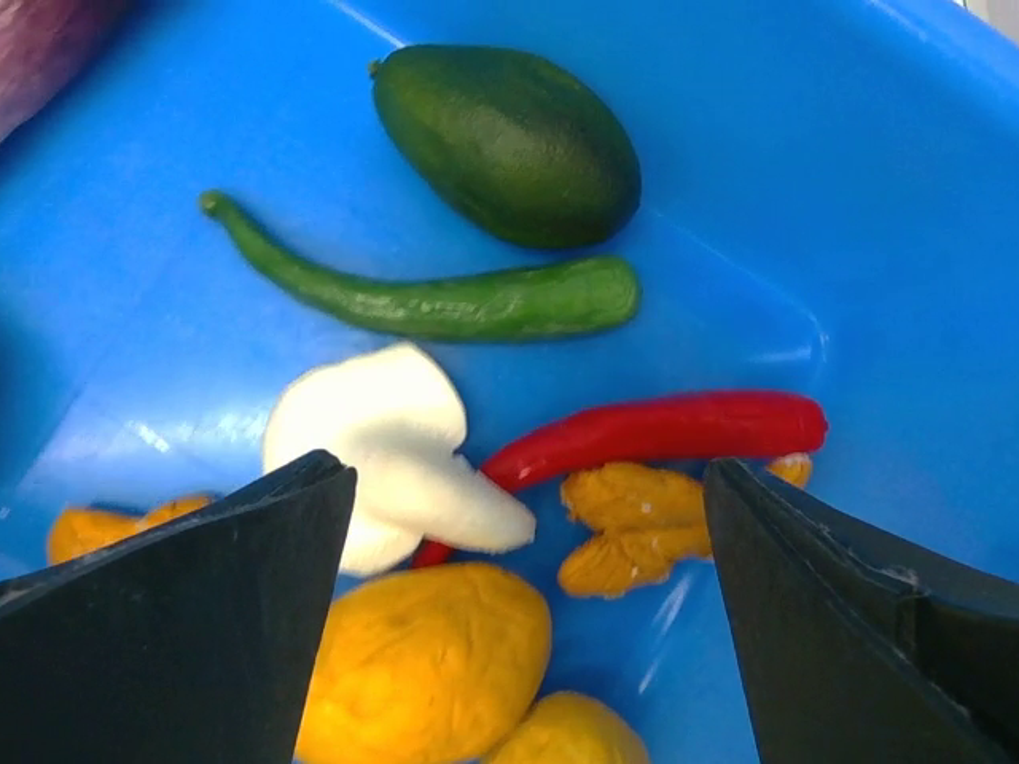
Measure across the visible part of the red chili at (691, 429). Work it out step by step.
Physical span ≈ 11.9 cm
Opposite edges: (494, 456), (822, 412)
Span in pixels = √((822 - 494)² + (456 - 412)²) = 331 px
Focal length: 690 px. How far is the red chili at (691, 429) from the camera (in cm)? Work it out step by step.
Depth = focal length × physical span / span in pixels = 690 × 11.9 / 331 = 24.8 cm
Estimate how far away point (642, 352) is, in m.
0.268
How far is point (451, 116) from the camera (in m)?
0.216
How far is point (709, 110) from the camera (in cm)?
21.3
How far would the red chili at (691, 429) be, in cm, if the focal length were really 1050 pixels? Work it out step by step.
Depth = focal length × physical span / span in pixels = 1050 × 11.9 / 331 = 37.7 cm
